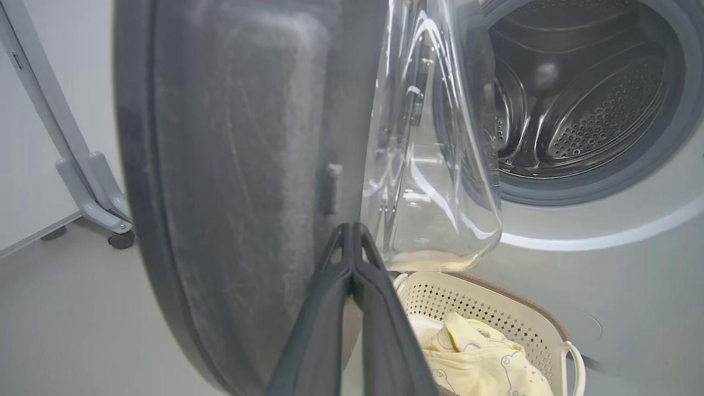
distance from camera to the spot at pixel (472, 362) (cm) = 41.4
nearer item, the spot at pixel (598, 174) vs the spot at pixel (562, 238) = spot at pixel (598, 174)
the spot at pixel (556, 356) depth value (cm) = 41.8
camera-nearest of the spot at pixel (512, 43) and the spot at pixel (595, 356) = spot at pixel (595, 356)
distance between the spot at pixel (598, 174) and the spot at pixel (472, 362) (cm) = 34.1
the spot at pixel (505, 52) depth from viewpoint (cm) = 64.3
